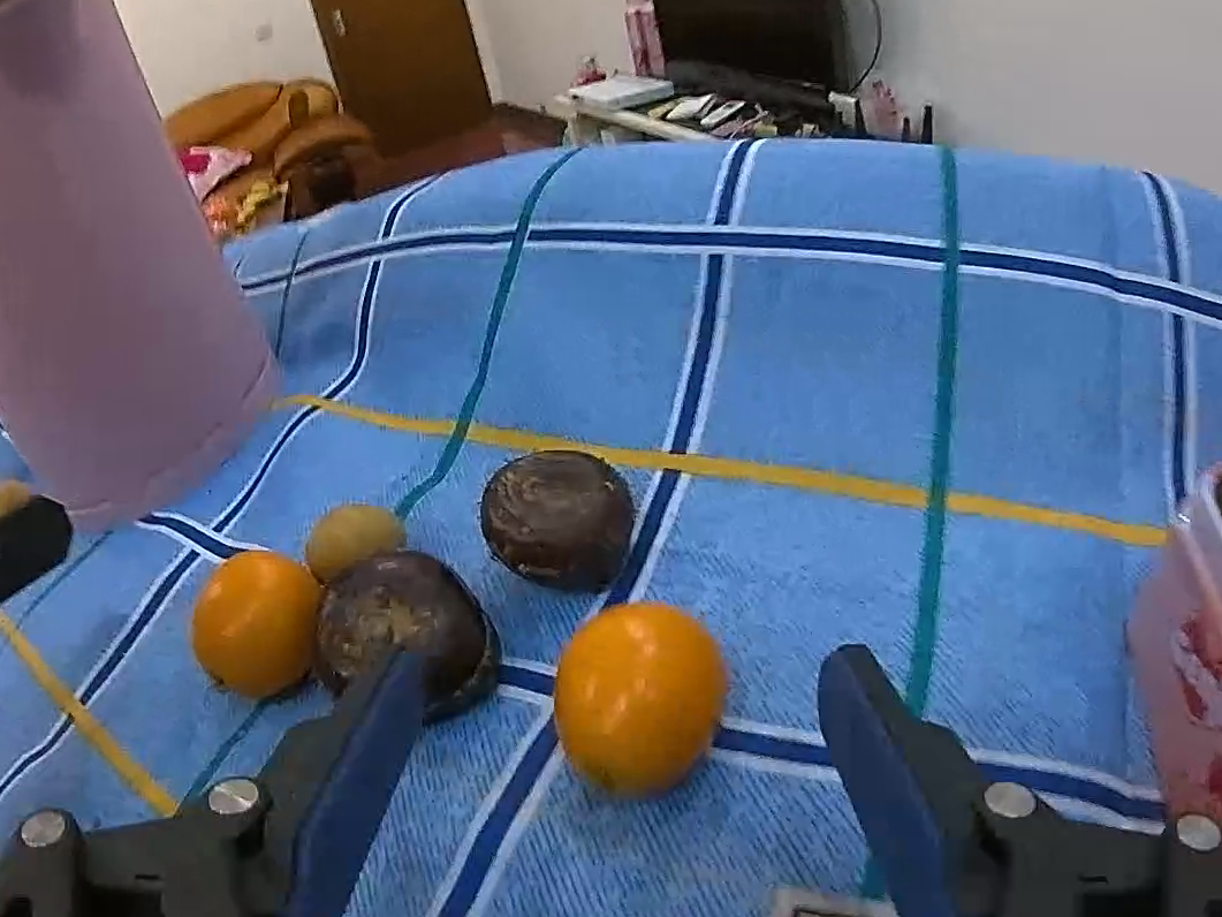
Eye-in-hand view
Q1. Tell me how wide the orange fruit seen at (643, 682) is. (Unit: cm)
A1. about 3.3 centimeters

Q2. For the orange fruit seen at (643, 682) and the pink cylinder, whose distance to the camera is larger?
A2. the pink cylinder

